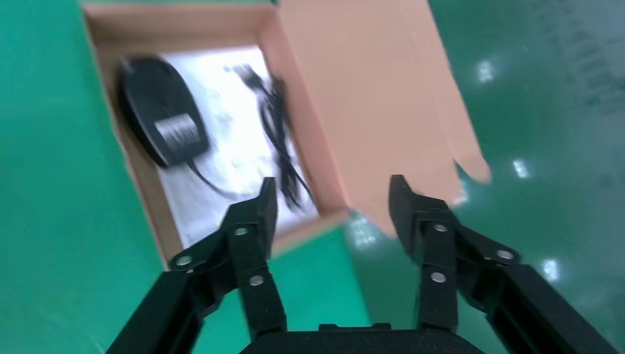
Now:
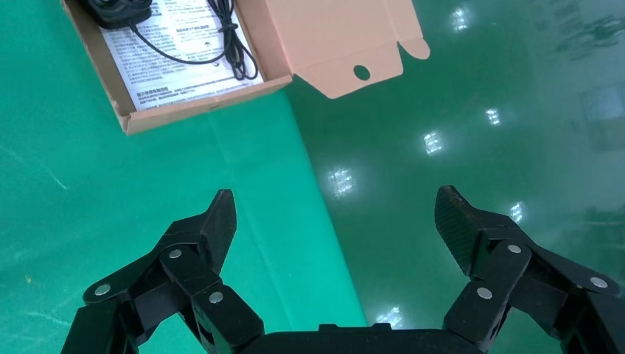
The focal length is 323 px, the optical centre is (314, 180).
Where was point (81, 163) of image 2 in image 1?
[125, 318]
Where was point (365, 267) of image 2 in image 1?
out of view
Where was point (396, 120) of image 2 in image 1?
hidden
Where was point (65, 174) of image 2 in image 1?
[107, 333]
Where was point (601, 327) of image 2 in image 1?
on the gripper
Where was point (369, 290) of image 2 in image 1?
out of view
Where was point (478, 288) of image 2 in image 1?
on the gripper
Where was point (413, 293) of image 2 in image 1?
out of view
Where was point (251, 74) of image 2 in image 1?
[303, 202]
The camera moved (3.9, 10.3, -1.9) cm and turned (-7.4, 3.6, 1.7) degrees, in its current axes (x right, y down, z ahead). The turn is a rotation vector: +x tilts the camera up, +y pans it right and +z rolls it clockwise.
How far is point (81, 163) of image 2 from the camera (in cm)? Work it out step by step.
Same point in image 1: (125, 318)
Lens distortion: small
Without the rotation = (125, 318) rotated by (7.4, -3.6, -1.7) degrees = (110, 281)
Disparity in y = 281 - 163 = 118 px
Pixels from centre = 281 - 180 = 101 px
Depth = (focal length * move down - pixels from centre * move ahead) / disparity = (323 * 10.3 - 101 * (-1.9)) / 118 = (3326.9 - (-191.9)) / 118 = 3518.8 / 118 = 29.8 cm
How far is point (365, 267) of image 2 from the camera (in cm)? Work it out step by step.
Same point in image 1: out of view, so can't triangulate
Depth: about 45.6 cm
